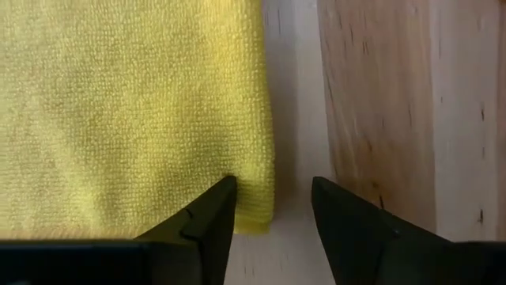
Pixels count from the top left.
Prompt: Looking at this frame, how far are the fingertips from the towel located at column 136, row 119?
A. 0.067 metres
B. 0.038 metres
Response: A

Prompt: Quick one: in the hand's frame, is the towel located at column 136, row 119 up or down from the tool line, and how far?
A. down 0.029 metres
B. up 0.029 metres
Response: B

